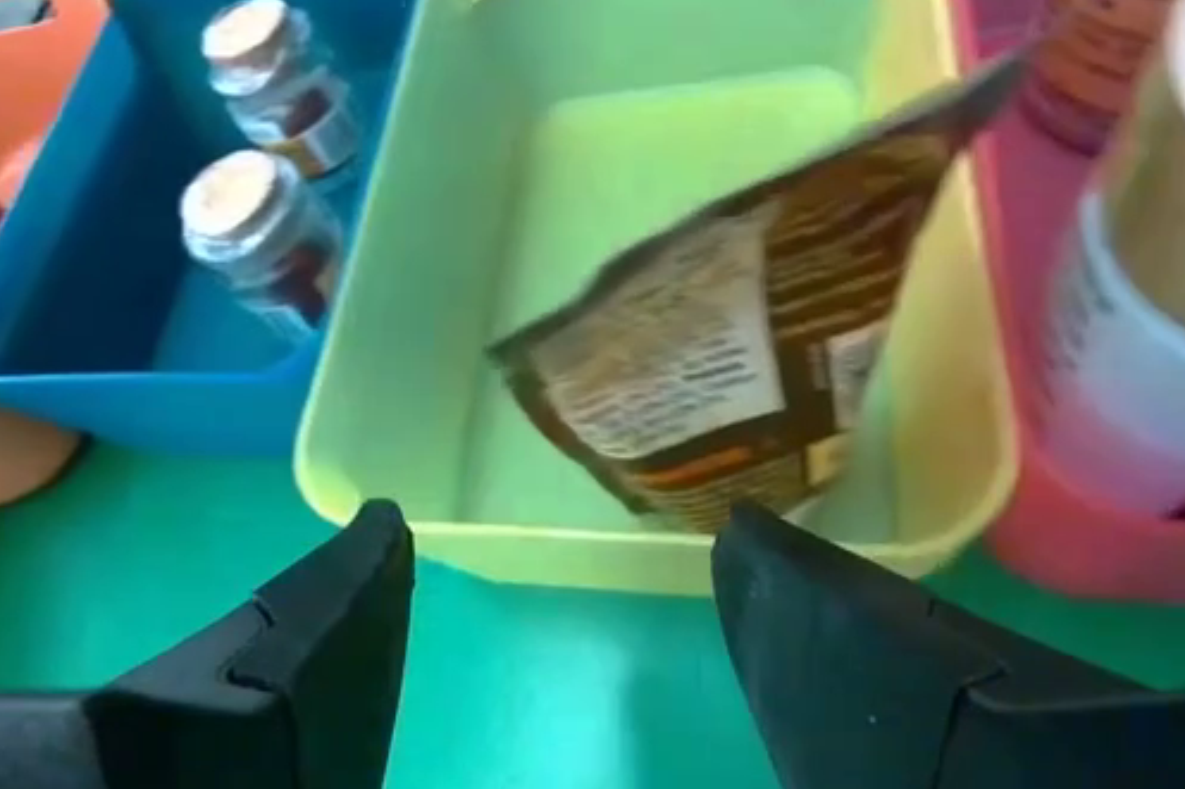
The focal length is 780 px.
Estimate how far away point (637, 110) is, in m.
0.290
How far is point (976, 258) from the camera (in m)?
0.147
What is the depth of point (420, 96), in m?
0.225
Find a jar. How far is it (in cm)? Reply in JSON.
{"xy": [287, 96], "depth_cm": 26.1}
